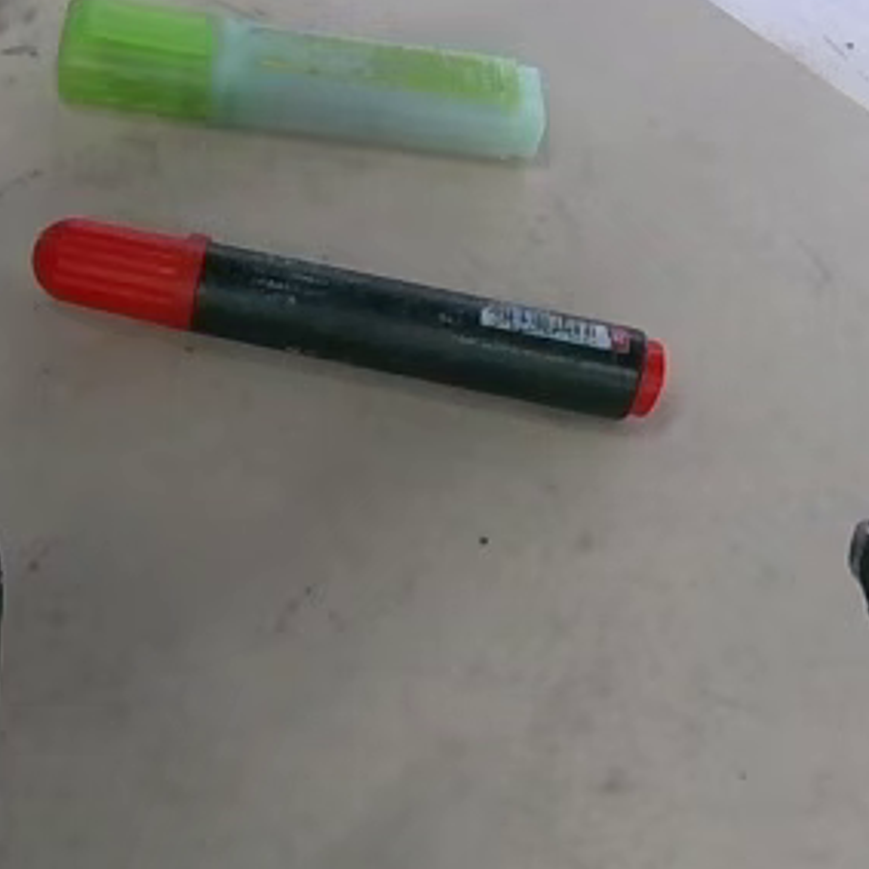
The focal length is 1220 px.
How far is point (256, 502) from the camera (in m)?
0.196
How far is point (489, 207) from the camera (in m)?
0.241
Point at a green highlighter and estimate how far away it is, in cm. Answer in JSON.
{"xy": [130, 53], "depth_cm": 24.5}
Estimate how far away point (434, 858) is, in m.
0.168
